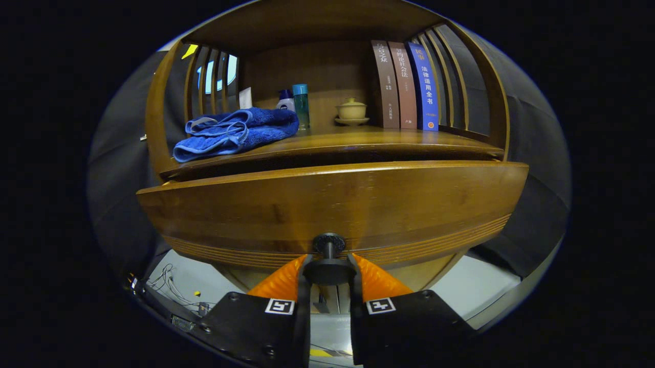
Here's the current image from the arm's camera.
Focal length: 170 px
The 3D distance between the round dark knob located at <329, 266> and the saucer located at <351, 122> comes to 0.36 m.
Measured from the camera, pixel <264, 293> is 0.08 m away.
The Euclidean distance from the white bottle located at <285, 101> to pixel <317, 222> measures 0.40 m.
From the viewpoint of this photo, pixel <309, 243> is 0.14 m away.
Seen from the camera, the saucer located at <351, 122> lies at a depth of 0.36 m.
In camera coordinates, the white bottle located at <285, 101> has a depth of 0.37 m.
